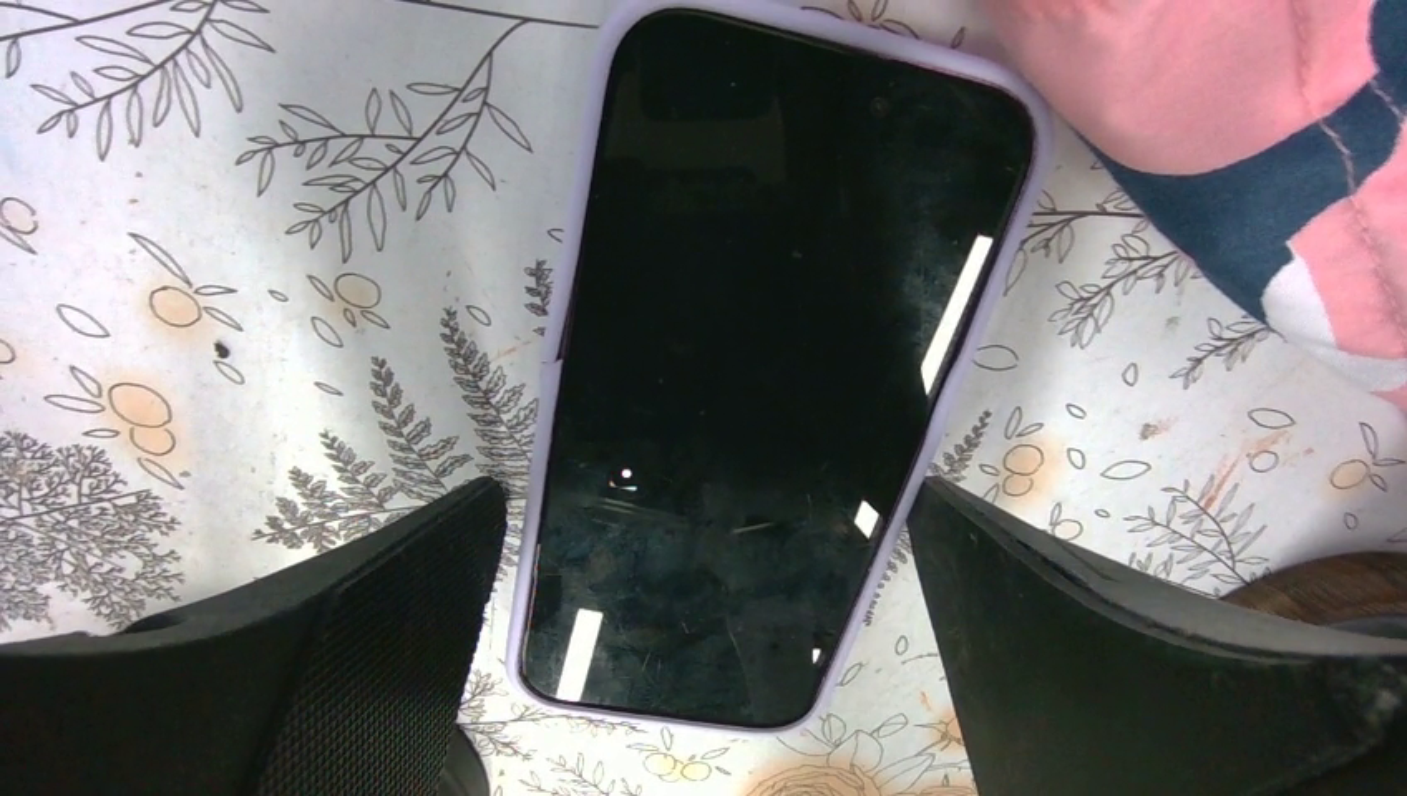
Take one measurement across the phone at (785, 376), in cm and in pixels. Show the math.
Actual size ~ 7.4 cm
Endpoints: (549, 333), (942, 406)
Size in pixels = sqrt((942 - 549)**2 + (406 - 333)**2) = 400 px
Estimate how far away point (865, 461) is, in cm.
14.0
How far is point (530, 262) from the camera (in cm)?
13.1
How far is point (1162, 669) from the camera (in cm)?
6.7
